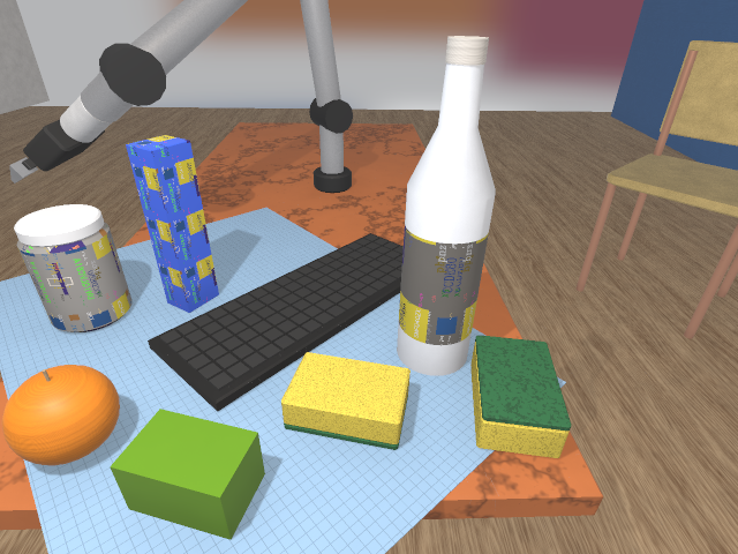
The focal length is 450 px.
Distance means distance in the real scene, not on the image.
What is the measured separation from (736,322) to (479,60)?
1.776 metres

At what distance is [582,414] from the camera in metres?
1.211

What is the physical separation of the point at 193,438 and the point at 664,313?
1766mm

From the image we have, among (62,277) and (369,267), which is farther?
(369,267)

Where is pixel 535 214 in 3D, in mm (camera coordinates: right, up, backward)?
(885, 334, -2378)

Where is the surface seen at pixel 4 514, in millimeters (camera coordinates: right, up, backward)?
(-272, -176, -333)

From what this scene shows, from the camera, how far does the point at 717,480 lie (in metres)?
1.048

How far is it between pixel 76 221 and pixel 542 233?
2064 millimetres

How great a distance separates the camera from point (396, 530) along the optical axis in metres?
0.320

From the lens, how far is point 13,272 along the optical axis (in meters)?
1.785

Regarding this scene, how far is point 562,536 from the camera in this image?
3.060ft

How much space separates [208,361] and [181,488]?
16.2 cm

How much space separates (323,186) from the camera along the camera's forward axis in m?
0.880

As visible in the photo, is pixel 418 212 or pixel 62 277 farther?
pixel 62 277

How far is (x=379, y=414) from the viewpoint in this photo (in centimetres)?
36.5

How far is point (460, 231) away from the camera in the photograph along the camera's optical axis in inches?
14.59
